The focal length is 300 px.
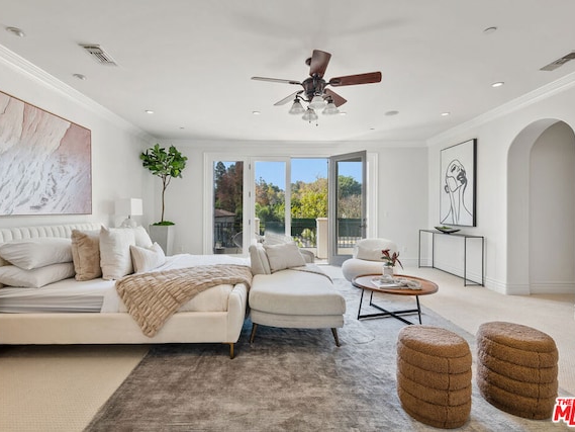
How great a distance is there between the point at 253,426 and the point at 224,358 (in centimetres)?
82

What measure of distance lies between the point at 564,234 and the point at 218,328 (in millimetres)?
5042

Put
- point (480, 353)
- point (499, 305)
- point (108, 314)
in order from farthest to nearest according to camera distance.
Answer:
point (499, 305) > point (108, 314) > point (480, 353)

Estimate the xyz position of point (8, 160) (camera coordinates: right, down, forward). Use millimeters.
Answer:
(-2583, -515, 2711)

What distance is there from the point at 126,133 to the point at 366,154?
14.1 feet

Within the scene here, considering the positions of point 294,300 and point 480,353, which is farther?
point 294,300

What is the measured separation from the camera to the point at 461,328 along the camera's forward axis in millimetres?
3132

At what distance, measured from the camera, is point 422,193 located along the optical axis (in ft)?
21.5

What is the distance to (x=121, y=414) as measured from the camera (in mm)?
1726

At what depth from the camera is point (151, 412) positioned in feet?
5.74

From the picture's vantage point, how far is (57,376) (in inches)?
83.1

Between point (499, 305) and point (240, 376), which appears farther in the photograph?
point (499, 305)

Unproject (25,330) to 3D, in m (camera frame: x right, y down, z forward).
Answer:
(-2.07, 0.90, 2.32)

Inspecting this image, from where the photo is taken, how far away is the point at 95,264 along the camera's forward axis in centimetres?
278

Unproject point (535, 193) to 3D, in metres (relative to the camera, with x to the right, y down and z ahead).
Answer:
(3.55, -0.32, 4.46)

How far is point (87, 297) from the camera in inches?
94.5

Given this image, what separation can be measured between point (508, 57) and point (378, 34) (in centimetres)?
141

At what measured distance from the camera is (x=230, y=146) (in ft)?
20.5

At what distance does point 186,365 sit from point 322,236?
5227mm

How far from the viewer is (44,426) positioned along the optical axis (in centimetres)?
162

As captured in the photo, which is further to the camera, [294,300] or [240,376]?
[294,300]

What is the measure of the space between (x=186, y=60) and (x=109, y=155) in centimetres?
243

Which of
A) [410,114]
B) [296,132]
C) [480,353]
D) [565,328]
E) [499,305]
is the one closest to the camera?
[480,353]
